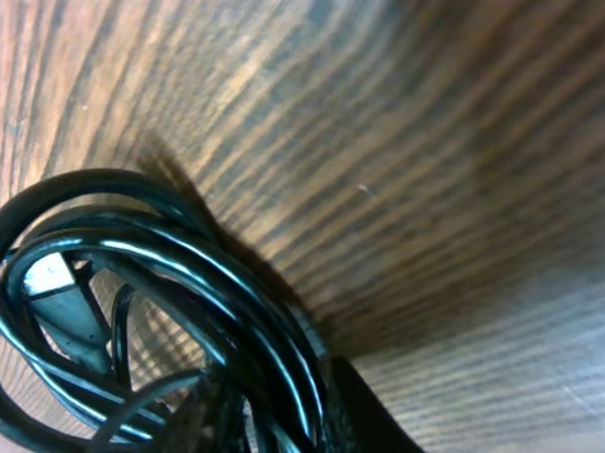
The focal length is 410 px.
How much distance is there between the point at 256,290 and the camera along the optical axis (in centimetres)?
9.1

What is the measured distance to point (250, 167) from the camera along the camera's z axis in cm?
8.1

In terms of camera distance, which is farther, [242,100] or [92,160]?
[92,160]

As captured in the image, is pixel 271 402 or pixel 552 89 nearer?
pixel 552 89

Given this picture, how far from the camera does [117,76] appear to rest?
0.272 feet

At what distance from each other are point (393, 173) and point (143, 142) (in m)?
0.06

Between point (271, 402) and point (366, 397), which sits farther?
point (271, 402)

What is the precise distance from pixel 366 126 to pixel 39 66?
0.255 ft

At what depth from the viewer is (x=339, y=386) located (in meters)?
0.08

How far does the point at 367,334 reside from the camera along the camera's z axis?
3.64 inches

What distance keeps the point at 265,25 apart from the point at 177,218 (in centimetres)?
4.6

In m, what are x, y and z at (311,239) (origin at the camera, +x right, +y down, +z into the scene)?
(0.002, 0.003, 0.084)

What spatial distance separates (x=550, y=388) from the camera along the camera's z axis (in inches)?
3.10

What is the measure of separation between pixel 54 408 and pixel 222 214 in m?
0.24

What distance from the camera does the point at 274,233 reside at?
0.289 ft

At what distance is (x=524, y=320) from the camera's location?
7.3 centimetres

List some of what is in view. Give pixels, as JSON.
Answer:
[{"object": "cables", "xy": [131, 290]}]

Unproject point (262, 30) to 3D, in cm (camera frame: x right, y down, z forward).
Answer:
(-0.6, -3.1, 6.5)
